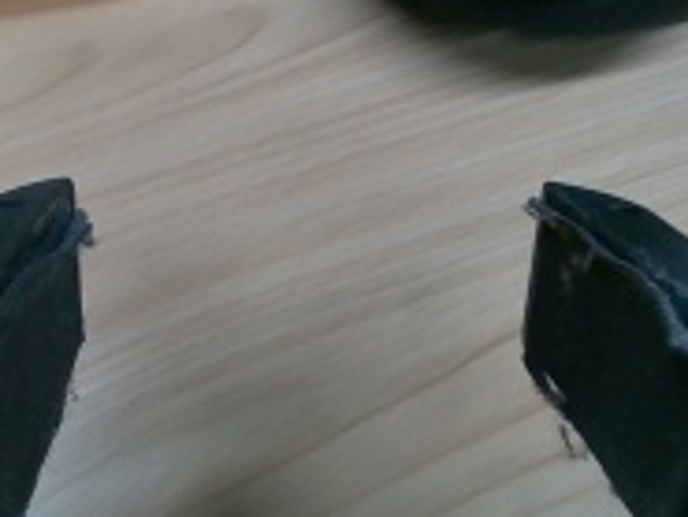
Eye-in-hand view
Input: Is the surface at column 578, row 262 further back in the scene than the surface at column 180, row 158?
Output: No
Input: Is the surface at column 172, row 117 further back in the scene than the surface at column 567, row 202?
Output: Yes
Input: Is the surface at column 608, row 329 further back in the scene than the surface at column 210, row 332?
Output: No
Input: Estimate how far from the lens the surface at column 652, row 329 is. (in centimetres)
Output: 8.1 centimetres
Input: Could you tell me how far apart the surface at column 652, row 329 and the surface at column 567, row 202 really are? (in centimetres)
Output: 1.9 centimetres
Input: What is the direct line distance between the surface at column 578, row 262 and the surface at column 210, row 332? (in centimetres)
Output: 8.0 centimetres
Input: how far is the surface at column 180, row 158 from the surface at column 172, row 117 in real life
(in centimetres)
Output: 1.2 centimetres
